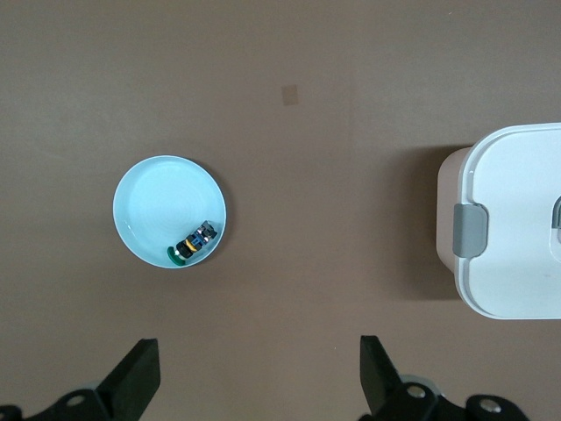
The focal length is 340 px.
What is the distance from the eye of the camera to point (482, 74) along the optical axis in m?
0.511

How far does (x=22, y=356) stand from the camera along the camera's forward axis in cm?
61.7

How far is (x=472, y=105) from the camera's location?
519mm

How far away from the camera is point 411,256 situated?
0.561 m

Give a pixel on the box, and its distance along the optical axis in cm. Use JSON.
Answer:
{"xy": [518, 237], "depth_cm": 39.6}

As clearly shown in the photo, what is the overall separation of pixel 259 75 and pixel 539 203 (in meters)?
0.411

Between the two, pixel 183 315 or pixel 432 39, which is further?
pixel 183 315

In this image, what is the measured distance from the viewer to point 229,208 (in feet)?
1.832

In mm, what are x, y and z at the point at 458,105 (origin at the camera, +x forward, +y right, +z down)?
(519, 270, -167)

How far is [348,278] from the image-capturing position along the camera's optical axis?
1.874ft

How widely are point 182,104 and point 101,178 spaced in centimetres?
18.3

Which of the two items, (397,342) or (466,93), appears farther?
(397,342)

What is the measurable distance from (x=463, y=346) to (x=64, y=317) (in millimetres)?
705

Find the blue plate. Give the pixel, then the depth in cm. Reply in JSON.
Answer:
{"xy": [148, 193], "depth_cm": 55.7}

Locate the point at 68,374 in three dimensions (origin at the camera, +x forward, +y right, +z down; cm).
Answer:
(62.0, -39.5, 29.4)

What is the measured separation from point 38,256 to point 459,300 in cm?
72.8

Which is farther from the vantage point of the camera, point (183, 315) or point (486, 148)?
point (183, 315)

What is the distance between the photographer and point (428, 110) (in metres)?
0.522

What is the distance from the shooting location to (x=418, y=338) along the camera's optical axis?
585 millimetres
